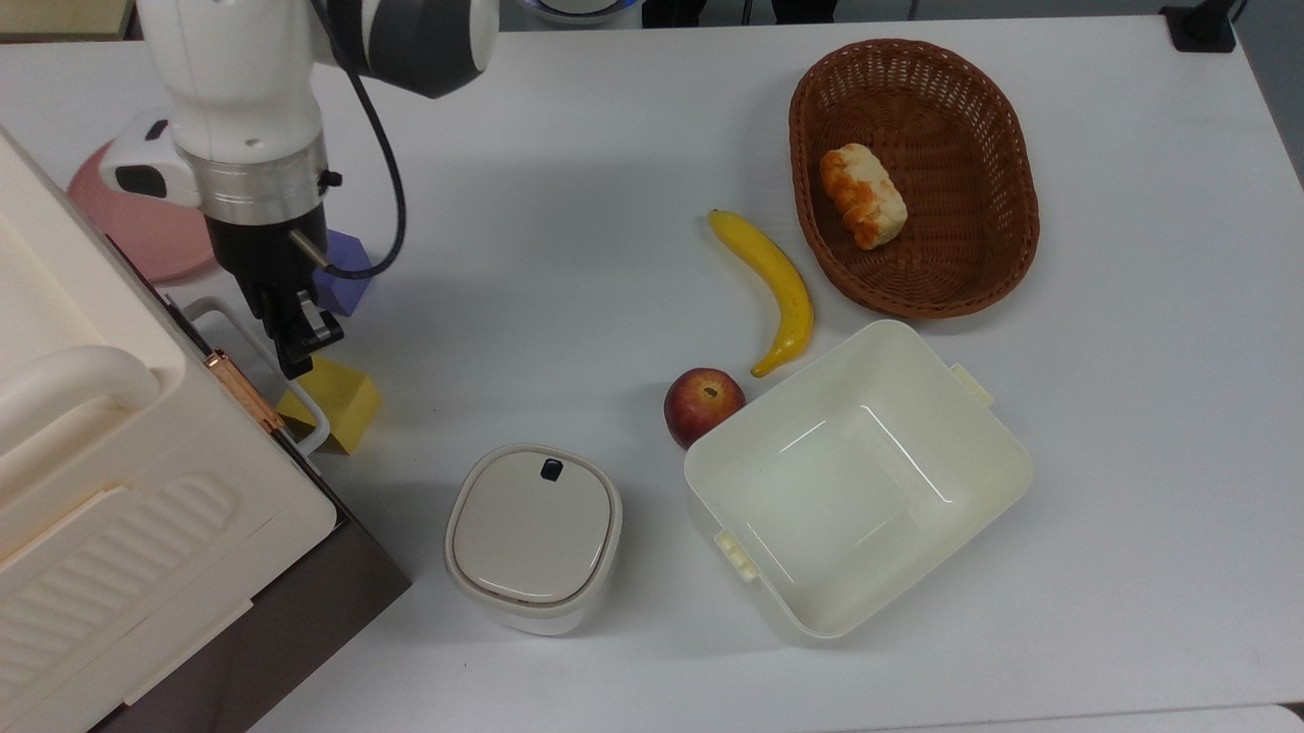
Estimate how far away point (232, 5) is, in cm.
46.0
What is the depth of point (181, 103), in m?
0.502
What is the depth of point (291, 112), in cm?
52.4
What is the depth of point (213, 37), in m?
0.467
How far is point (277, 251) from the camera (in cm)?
58.8
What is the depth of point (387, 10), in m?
0.531
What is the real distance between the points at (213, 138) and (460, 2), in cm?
16.2
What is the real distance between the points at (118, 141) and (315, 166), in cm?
11.9
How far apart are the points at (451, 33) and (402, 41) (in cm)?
2.9
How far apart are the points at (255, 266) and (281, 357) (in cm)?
12.5
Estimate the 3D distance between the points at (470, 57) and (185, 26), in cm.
15.9
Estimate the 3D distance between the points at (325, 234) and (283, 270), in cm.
3.8
